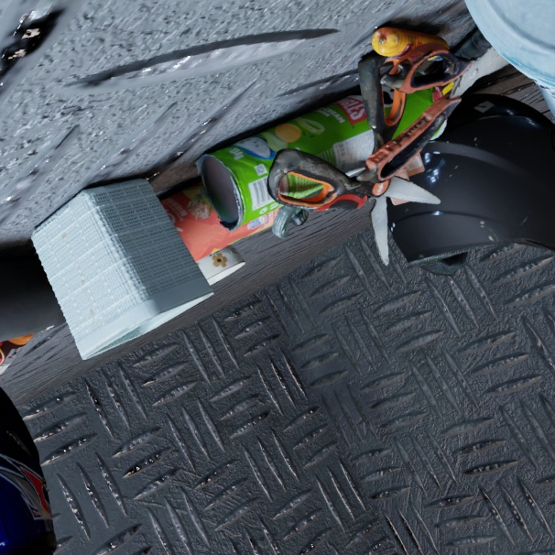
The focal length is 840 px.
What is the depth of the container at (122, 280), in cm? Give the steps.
Opposite edges: (81, 191), (151, 329)
Real size across the view ≈ 12.2 cm
Size in pixels = √((151 - 81)² + (329 - 191)²) = 155 px
Depth = focal length × real size / size in pixels = 840 × 12.2 / 155 = 66.1 cm
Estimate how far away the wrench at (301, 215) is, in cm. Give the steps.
Opposite edges: (273, 234), (363, 197)
Real size across the view ≈ 10.2 cm
Size in pixels = √((363 - 273)² + (234 - 197)²) = 97 px
Depth = focal length × real size / size in pixels = 840 × 10.2 / 97 = 88.3 cm
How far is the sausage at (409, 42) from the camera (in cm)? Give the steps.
Opposite edges: (371, 39), (448, 50)
Real size across the view ≈ 6.2 cm
Size in pixels = √((448 - 371)² + (50 - 39)²) = 78 px
Depth = focal length × real size / size in pixels = 840 × 6.2 / 78 = 66.8 cm
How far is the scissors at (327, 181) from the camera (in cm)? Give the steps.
Opposite edges: (275, 234), (456, 102)
Real size across the view ≈ 19.4 cm
Size in pixels = √((456 - 275)² + (234 - 102)²) = 224 px
Depth = focal length × real size / size in pixels = 840 × 19.4 / 224 = 72.7 cm
